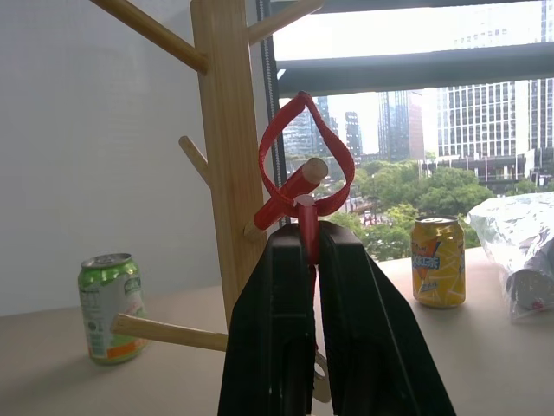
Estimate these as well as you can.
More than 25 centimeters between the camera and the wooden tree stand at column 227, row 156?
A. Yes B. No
B
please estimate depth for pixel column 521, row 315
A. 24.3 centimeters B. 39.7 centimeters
B
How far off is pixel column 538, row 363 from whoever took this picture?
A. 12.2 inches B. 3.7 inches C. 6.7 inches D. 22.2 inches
A
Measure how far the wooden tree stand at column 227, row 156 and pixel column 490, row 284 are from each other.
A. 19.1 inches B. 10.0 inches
A
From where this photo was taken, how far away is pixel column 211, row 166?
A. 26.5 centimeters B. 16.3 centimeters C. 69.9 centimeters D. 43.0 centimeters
B
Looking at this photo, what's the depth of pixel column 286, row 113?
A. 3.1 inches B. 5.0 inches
B
